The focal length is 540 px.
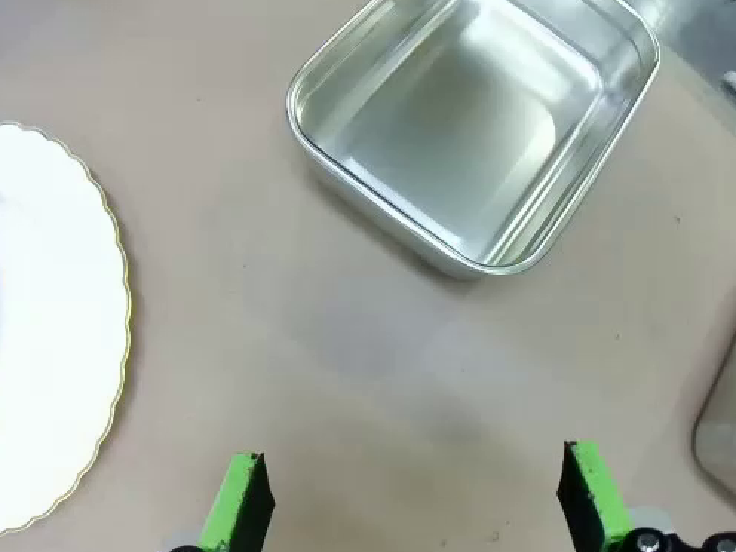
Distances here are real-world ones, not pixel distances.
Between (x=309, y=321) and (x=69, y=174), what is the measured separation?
0.145m

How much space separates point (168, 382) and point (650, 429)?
0.816ft

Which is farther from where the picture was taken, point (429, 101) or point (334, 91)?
point (429, 101)

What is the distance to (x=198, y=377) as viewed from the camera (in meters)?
0.240

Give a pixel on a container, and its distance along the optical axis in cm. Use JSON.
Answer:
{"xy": [475, 100], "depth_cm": 27.5}

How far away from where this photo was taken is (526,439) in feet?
0.807

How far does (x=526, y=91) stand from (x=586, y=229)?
0.275 ft

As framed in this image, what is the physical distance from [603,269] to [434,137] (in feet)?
0.371

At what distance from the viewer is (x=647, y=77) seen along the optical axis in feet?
0.759

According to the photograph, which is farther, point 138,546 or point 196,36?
point 196,36

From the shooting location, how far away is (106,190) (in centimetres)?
25.4

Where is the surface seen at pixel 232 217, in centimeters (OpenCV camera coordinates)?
(-6.6, -2.9, 25.6)

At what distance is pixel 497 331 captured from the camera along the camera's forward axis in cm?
25.5

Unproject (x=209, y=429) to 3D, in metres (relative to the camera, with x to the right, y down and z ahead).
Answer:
(-0.074, 0.071, 0.236)

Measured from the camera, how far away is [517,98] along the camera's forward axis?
10.94 inches

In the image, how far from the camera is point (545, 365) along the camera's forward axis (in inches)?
9.99

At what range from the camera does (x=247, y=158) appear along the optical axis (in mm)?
262

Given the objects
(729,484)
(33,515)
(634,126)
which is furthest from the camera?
(634,126)
